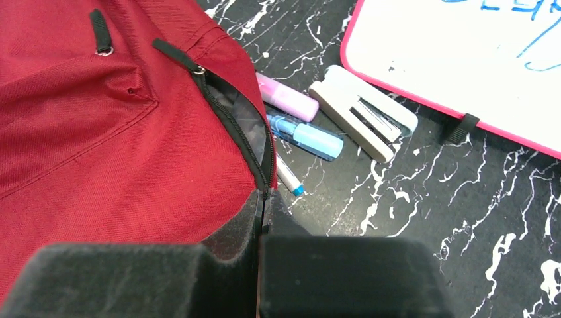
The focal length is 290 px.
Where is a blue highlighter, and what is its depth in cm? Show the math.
Position in the image: (304, 135)
Edge pixels: (298, 145), (308, 123)
Span in the image = √((308 − 298)² + (145 − 123)²) = 24 px
Actual span ≈ 2.4 cm
Depth = focal length × actual span / span in the image = 290 × 2.4 / 24 = 29.0 cm
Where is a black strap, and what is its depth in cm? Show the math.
Position in the image: (176, 54)
Edge pixels: (154, 40), (199, 69)
Span in the image = √((199 − 154)² + (69 − 40)²) = 54 px
Actual span ≈ 4.4 cm
Depth = focal length × actual span / span in the image = 290 × 4.4 / 54 = 23.6 cm
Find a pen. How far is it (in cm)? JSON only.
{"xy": [289, 179], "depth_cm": 28.3}
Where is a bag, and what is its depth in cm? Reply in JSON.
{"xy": [137, 154], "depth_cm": 21.1}
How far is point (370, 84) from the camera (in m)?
0.297
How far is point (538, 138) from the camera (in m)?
0.258
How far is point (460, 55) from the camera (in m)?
0.247
